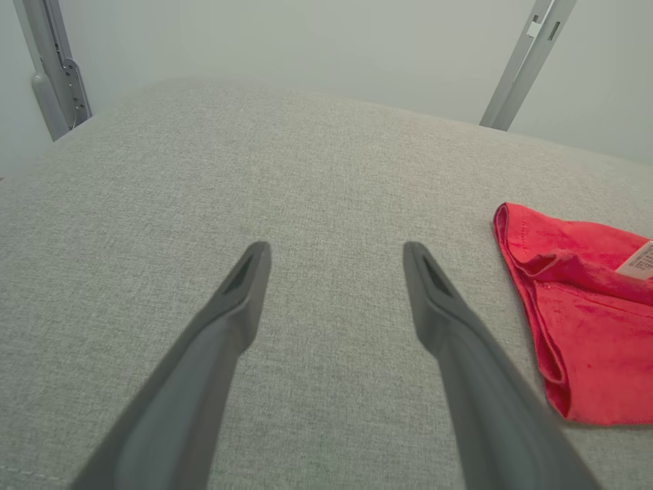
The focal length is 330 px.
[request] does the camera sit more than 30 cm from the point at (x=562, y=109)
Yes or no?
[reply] Yes.
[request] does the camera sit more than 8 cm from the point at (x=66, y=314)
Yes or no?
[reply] Yes.
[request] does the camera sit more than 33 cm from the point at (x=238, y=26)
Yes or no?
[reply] Yes.
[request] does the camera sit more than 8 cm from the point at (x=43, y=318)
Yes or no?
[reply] Yes.
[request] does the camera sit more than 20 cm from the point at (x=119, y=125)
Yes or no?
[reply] Yes.
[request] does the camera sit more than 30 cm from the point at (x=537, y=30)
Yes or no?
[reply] Yes.
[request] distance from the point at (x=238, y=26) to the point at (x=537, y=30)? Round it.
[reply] 61 cm.
